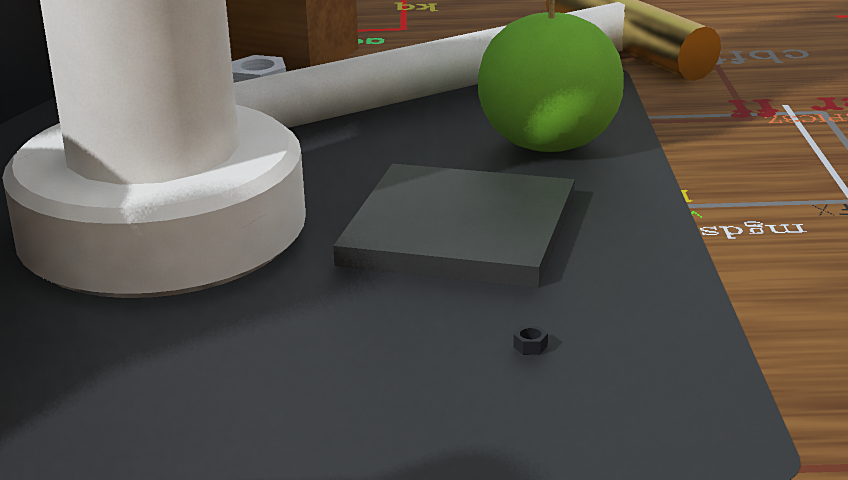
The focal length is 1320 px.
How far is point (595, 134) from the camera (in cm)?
55.1
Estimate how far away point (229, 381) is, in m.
0.412
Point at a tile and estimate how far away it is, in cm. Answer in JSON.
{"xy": [458, 225], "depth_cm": 48.7}
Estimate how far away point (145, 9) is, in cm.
43.5
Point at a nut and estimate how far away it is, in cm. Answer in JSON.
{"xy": [530, 340], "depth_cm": 41.9}
